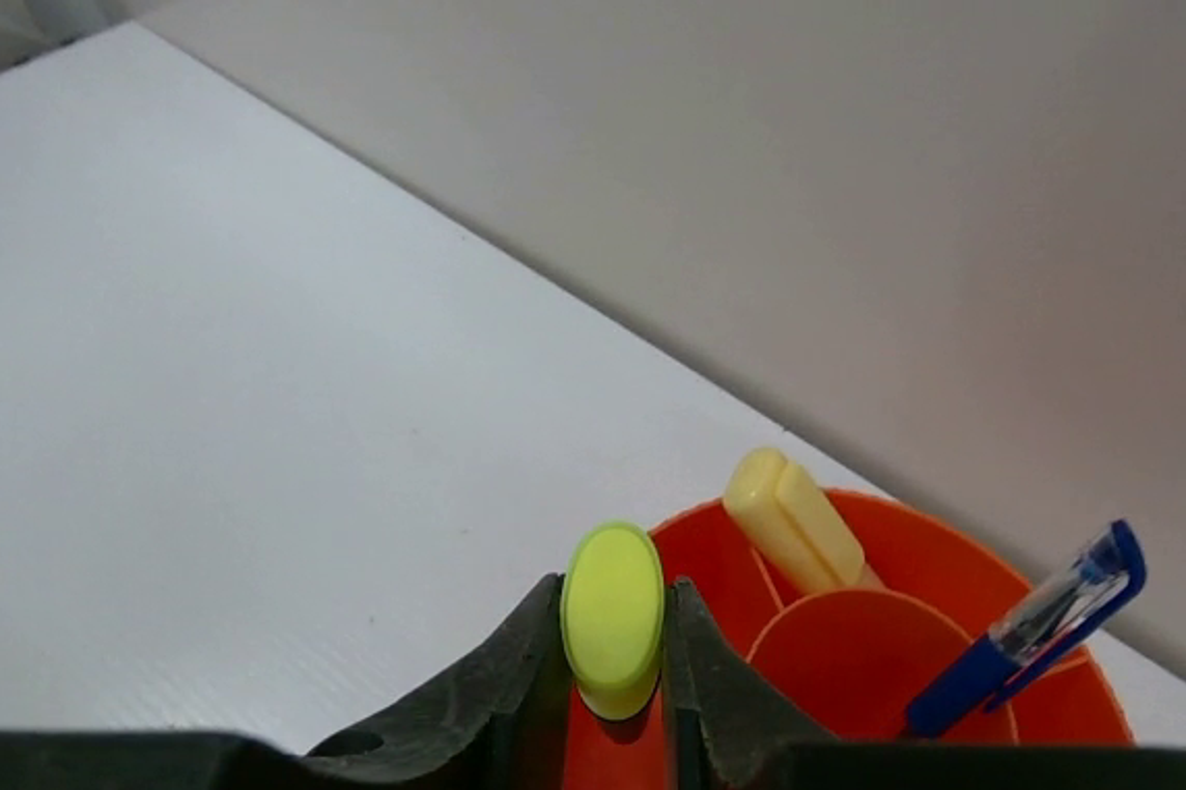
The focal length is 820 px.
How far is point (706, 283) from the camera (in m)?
0.337
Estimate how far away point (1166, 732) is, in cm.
30.2
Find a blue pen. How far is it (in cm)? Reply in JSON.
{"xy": [1070, 606], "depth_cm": 15.8}
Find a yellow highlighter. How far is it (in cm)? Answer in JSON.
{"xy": [776, 502], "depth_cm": 20.4}
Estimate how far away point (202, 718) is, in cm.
27.4
